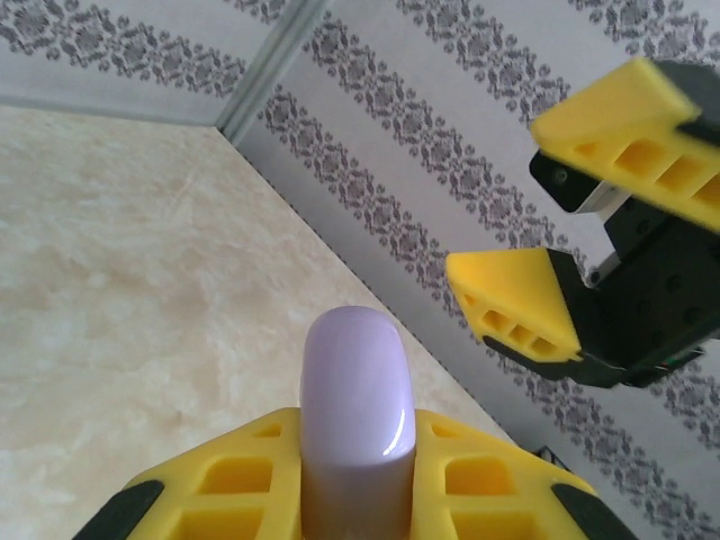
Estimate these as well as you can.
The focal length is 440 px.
pixel (534,133) depth (from camera) (inches):
5.4
greater camera distance (the lilac charging case located at (354,371), pixel (453,72)):
pixel (453,72)
lens-to-pixel (656,497) distance (inches):
24.6
pixel (650,199) depth (inches):
5.2
depth reading for pixel (110,142) (inches):
19.2
less depth (pixel (450,120) vs pixel (79,227)):
pixel (79,227)
